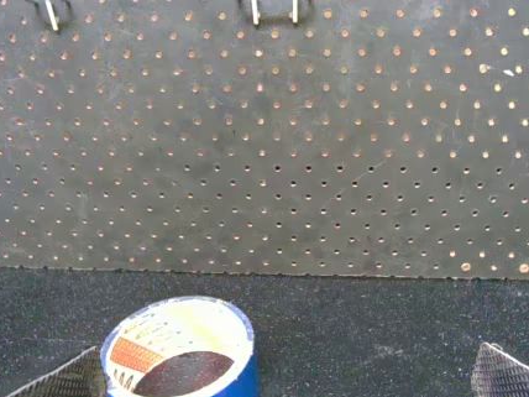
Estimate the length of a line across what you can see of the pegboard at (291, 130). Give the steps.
Physical span ≈ 21.1 cm
Edge pixels: (291, 24), (291, 273)
Span in pixels = 273 - 24 = 249 px
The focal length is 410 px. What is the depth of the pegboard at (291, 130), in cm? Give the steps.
Distance from the camera = focal length · physical span / span in pixels = 410 · 21.1 / 249 = 34.7 cm
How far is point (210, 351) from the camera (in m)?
0.301
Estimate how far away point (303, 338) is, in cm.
31.5
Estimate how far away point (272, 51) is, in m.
0.302
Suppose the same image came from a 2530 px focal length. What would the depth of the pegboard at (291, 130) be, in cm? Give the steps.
Distance from the camera = focal length · physical span / span in pixels = 2530 · 21.1 / 249 = 214.4 cm
